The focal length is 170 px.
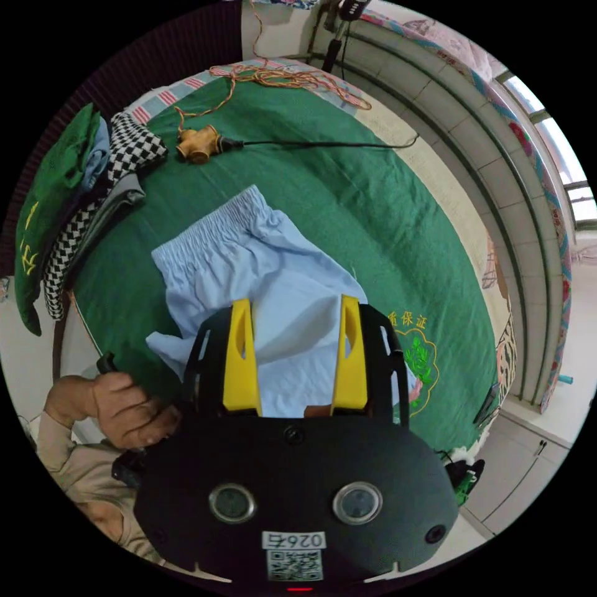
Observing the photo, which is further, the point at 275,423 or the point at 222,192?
the point at 222,192

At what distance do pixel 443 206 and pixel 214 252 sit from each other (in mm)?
572

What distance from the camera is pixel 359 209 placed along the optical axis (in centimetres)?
32.2

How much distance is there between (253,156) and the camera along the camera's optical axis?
289 millimetres

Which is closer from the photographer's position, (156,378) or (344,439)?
(344,439)

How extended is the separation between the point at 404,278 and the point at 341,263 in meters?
0.154

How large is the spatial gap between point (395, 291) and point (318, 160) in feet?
1.073

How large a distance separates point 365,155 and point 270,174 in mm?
223

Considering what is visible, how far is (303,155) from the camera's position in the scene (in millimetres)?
298

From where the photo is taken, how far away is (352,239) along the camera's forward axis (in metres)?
0.326

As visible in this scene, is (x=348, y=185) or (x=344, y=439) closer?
(x=344, y=439)

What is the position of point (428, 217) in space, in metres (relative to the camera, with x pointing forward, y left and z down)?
(0.325, -0.312, -0.202)

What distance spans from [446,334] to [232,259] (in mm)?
523

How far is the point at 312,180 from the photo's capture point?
0.310 metres

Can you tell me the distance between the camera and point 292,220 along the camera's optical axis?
0.306m

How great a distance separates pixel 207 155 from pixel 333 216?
30.2cm

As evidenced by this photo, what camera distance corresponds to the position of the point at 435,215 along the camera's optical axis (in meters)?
0.328

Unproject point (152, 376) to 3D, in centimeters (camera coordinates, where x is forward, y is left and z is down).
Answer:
(26.5, 31.1, 15.7)

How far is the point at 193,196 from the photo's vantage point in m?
0.276

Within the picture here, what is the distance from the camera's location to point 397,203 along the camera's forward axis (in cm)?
31.8

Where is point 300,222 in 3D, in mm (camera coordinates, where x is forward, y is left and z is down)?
(308, 0, -148)
